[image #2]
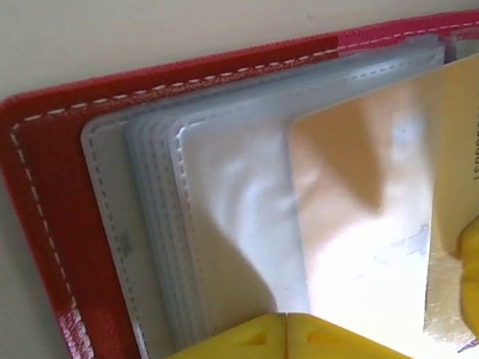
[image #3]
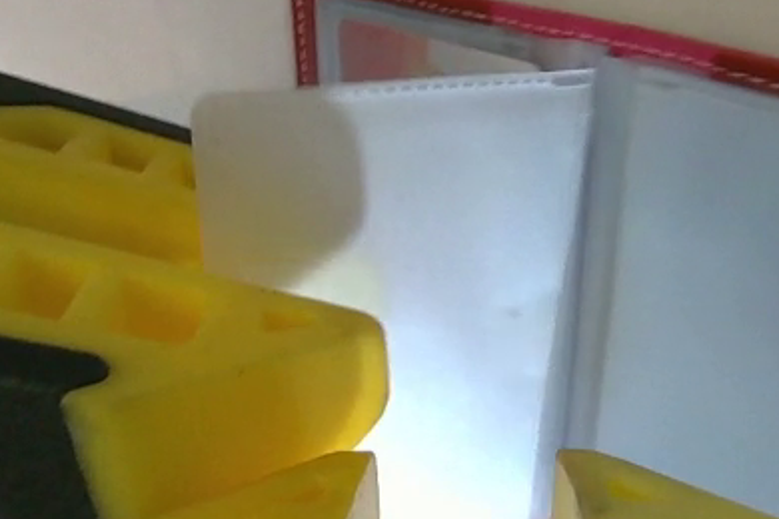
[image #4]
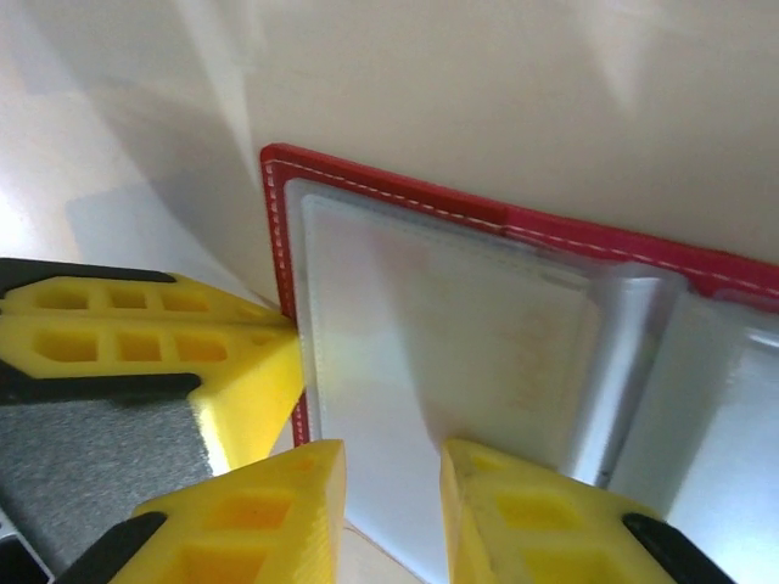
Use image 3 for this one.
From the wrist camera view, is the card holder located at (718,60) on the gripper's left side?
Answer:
No
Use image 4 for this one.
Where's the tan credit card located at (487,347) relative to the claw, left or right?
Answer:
Right
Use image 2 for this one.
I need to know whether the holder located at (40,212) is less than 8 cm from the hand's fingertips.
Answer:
Yes
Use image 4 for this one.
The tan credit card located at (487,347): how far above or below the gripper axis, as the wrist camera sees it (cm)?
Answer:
3 cm up
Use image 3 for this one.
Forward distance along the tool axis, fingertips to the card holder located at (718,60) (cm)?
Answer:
~4 cm
